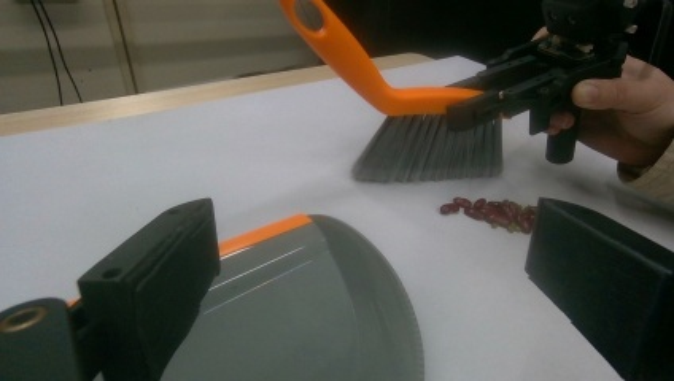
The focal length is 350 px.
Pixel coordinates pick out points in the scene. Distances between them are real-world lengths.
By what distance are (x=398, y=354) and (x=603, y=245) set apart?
13.0cm

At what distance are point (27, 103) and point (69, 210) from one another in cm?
121.6

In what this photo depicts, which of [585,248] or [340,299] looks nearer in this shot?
[585,248]

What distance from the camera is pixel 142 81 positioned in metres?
1.315

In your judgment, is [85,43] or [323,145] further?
[85,43]

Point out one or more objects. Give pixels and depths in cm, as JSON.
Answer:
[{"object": "pan", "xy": [302, 310], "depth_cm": 18.4}, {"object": "grey bristles", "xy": [429, 146], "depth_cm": 32.6}]

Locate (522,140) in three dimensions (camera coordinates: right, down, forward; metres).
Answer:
(0.214, -0.057, 0.393)

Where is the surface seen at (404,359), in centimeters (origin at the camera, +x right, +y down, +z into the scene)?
(3.4, 8.5, 17.1)

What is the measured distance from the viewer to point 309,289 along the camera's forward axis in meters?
0.194

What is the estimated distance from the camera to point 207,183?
0.264 m

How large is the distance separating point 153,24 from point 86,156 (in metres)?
1.221

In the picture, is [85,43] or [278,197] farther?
[85,43]

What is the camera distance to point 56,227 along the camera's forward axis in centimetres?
21.1

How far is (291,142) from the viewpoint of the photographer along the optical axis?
32.9 cm

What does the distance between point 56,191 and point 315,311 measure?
20.1 cm

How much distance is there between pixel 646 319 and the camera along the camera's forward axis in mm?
61

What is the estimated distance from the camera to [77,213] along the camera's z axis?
0.731ft

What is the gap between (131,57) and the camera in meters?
1.250
